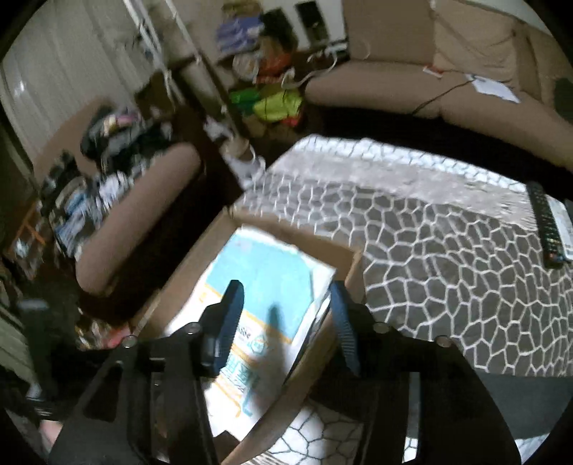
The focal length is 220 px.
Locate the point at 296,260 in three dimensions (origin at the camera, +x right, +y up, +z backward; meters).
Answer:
(0.010, -0.026, -0.190)

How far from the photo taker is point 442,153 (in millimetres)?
676

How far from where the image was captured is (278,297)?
0.564 feet

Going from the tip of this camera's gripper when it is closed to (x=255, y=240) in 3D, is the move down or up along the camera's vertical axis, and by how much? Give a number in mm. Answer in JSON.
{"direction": "up", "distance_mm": 27}

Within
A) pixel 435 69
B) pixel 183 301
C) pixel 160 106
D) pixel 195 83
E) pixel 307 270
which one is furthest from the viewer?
pixel 195 83

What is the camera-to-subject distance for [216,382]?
141 mm

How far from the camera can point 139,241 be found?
656 mm

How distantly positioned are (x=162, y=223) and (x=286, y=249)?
0.688 metres

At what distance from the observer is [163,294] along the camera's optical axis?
0.641ft

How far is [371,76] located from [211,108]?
983 millimetres

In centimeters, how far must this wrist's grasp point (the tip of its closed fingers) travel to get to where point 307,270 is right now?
5.4

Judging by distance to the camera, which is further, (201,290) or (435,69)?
(435,69)

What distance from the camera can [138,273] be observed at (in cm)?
66.9

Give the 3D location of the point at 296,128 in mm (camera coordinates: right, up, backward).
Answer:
(66, 593, -1185)

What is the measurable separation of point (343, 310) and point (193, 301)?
0.174 metres

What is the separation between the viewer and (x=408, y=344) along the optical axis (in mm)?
65

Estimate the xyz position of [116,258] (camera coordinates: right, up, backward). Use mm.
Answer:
(-574, -92, -594)

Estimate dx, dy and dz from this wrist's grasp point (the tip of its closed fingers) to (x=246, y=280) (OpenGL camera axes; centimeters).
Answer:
(-3.6, -0.9, -6.7)

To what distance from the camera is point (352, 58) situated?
96.8cm

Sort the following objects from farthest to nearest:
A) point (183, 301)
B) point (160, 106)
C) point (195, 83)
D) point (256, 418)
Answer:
point (195, 83), point (160, 106), point (183, 301), point (256, 418)

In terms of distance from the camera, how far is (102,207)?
631mm

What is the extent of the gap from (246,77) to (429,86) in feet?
4.002

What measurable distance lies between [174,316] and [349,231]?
10.02 inches

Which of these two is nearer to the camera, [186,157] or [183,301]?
[183,301]

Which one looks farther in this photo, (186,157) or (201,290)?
(186,157)

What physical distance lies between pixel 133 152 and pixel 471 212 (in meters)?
1.023

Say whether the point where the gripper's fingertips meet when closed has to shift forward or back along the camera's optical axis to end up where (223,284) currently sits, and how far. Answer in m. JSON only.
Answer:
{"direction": "forward", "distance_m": 0.077}
